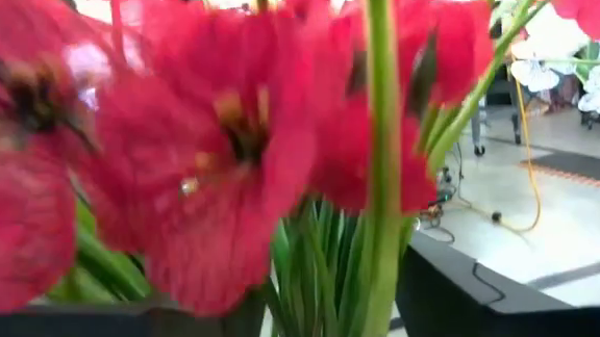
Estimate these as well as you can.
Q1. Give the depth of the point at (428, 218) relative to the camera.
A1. 2502 mm or so.

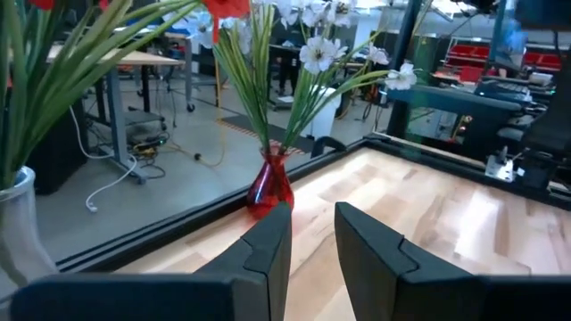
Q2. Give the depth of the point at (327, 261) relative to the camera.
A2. 346 mm or so.

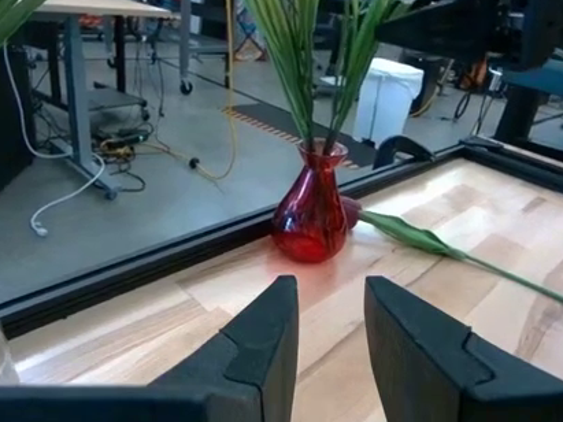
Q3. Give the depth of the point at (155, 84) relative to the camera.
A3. 3790 mm or so.

